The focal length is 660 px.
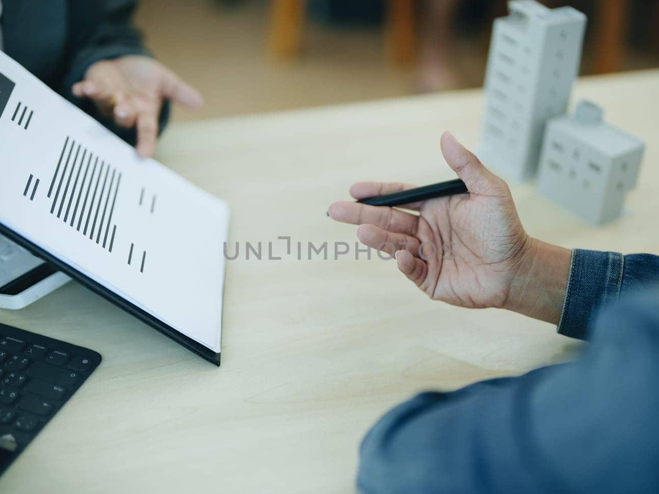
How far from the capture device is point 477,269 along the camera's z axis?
2.28 feet

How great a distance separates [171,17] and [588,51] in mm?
1713

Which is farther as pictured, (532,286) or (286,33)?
(286,33)

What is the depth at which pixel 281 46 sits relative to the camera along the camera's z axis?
8.27 feet

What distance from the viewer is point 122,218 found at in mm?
686

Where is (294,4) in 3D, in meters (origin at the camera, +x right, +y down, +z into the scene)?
(-0.13, -0.89, 2.42)

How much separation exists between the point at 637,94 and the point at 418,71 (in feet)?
4.54

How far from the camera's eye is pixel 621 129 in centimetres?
91

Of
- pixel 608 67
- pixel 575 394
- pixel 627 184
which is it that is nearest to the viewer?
pixel 575 394

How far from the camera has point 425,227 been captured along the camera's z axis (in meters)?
0.75

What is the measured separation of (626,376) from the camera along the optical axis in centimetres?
38

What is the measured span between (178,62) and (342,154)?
172 cm

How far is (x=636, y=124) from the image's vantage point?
3.38 feet

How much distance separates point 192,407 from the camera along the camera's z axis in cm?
60

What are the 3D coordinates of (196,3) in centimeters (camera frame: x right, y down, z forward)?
(-59, -108, 293)

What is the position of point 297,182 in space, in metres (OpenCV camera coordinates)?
(-0.04, -0.09, 0.91)

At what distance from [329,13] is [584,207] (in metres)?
2.09

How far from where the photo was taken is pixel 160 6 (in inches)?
113

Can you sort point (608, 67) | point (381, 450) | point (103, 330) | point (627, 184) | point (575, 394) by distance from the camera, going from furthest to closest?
point (608, 67) > point (627, 184) > point (103, 330) > point (381, 450) > point (575, 394)

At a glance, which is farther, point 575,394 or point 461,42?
point 461,42

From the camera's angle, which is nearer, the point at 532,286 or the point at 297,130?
the point at 532,286

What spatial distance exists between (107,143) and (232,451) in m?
0.40

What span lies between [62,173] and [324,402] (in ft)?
1.14
